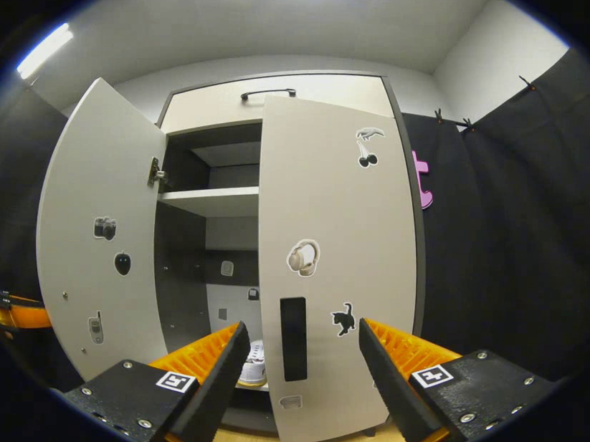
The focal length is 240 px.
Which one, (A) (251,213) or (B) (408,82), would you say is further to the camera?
(B) (408,82)

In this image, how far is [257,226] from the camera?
697 mm

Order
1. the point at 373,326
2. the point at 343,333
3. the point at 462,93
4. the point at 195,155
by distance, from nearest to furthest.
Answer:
1. the point at 373,326
2. the point at 343,333
3. the point at 195,155
4. the point at 462,93

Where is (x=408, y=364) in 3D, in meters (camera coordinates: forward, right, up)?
(0.079, 0.053, -0.077)

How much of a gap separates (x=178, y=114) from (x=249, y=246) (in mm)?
468

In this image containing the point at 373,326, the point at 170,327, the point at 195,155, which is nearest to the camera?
the point at 373,326

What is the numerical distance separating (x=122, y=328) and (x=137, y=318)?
0.161ft

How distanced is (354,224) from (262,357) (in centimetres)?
40.2

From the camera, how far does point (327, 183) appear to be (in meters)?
0.329

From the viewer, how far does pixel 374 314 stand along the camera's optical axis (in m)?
0.317

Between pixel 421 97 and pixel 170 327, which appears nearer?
pixel 170 327

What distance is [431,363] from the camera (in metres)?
0.072

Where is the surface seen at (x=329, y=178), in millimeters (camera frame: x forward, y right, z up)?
(331, 51, 71)

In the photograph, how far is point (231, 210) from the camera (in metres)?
0.584

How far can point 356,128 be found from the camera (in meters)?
0.356

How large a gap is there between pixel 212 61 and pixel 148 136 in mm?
2152

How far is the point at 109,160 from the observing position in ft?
0.831

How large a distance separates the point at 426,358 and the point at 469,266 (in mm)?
945

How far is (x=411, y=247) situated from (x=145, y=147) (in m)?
0.517

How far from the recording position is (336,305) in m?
0.310

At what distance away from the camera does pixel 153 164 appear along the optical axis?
382 mm

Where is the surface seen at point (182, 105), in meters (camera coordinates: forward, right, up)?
(0.438, -0.272, 0.313)

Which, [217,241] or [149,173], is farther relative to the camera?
[217,241]
